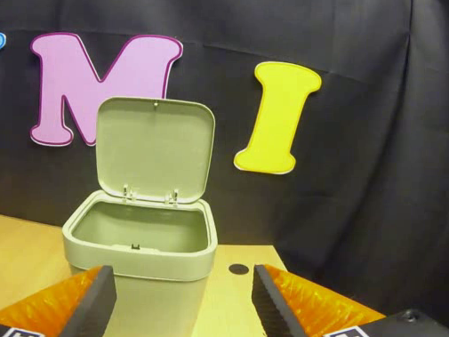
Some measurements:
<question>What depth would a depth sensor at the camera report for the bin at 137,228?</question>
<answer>21.3 inches.</answer>
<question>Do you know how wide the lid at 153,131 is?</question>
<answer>7.6 inches.</answer>
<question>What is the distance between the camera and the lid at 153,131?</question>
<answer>17.8 inches.</answer>
